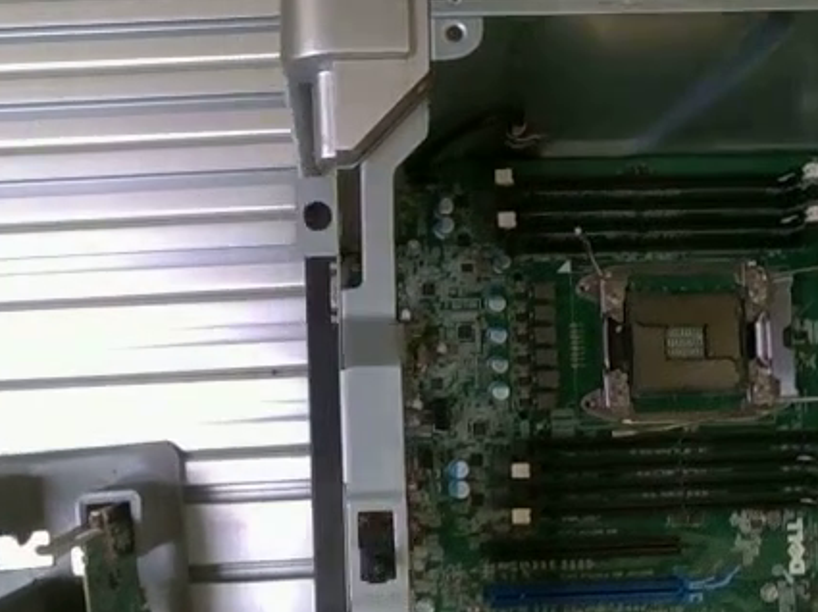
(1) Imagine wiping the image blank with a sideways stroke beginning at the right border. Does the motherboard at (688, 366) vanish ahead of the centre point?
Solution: yes
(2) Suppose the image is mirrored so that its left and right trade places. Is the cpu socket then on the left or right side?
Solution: left
